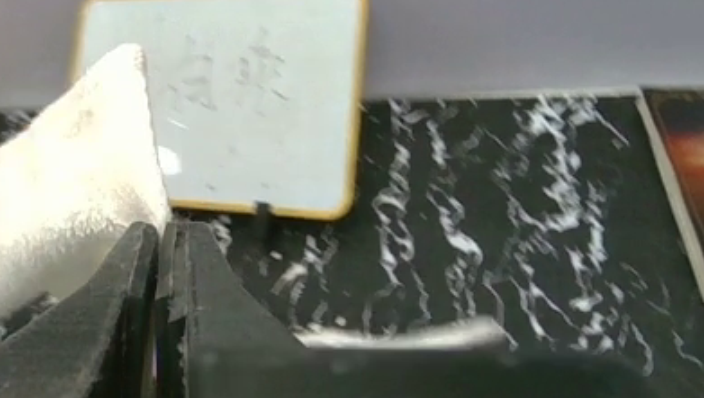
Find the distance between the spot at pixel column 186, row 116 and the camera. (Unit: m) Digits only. 0.726
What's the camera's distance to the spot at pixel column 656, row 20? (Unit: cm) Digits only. 71.4
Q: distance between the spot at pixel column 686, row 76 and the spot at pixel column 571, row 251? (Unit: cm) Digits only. 21.9
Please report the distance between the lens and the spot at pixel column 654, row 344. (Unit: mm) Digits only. 600
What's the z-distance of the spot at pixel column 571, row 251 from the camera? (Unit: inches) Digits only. 25.9
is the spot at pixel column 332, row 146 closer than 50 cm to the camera no
